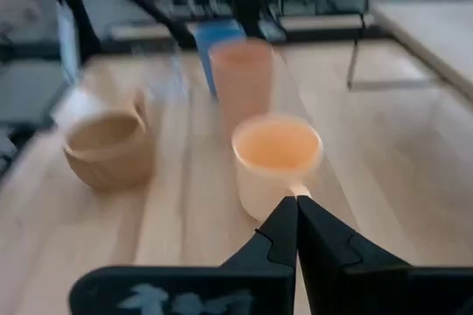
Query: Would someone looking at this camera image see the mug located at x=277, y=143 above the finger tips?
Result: yes
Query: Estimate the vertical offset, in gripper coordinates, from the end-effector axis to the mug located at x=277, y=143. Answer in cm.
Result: 3.8 centimetres down
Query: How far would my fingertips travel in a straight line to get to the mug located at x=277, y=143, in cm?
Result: 20.6 centimetres
